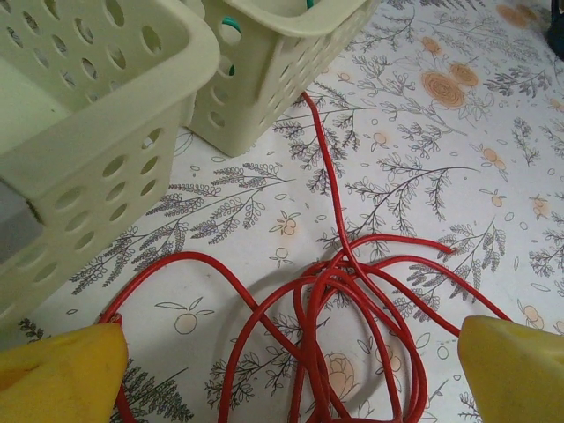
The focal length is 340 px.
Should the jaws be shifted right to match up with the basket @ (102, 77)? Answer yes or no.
No
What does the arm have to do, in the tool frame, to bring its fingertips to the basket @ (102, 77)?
7.1 centimetres to the left, 6.2 centimetres up, 6.8 centimetres forward
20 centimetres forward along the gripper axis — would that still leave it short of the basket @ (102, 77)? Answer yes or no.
No
